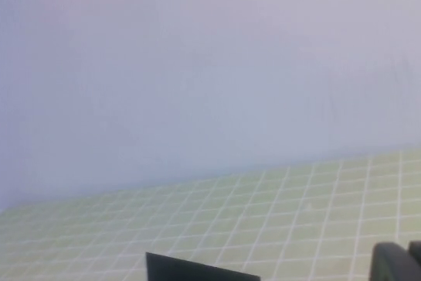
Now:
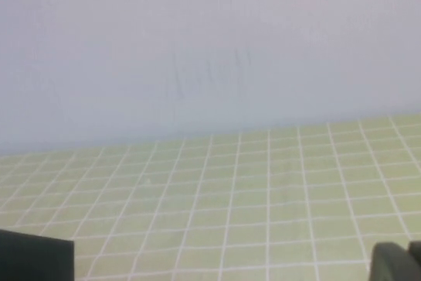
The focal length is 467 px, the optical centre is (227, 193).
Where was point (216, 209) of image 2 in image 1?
[382, 235]
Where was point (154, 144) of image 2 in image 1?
[312, 167]
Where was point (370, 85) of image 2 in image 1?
out of view
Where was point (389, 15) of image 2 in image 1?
out of view
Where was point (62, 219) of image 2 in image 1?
[236, 244]
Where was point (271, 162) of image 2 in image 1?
out of view
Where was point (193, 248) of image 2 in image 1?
[363, 276]
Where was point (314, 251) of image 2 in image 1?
out of view
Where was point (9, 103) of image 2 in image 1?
[183, 138]
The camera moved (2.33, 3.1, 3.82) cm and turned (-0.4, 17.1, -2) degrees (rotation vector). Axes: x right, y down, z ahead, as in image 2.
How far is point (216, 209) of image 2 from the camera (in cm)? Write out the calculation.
In image 1: (382, 235)
Lens distortion: small
With the camera's turn undone = (382, 235) rotated by (0.4, -17.1, 2) degrees = (236, 232)
Disparity in y = 232 - 209 = 23 px
Pixels from centre = 232 - 193 = 39 px
Depth = (focal length · move down - pixels from centre · move ahead) / disparity = (467 · 3.1 - 39 · 3.82) / 23 = (1447.7 - 148.98) / 23 = 1298.72 / 23 = 56.5 cm
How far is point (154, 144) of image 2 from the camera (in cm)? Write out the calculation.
In image 1: (312, 167)
Lens distortion: small
With the camera's turn undone = (312, 167) rotated by (0.4, -17.1, 2) degrees = (172, 164)
Disparity in y = 164 - 144 = 20 px
Pixels from centre = 164 - 193 = -29 px
Depth = (focal length · move down - pixels from centre · move ahead) / disparity = (467 · 3.1 - (-29) · 3.82) / 20 = (1447.7 - (-110.78)) / 20 = 1558.48 / 20 = 77.9 cm
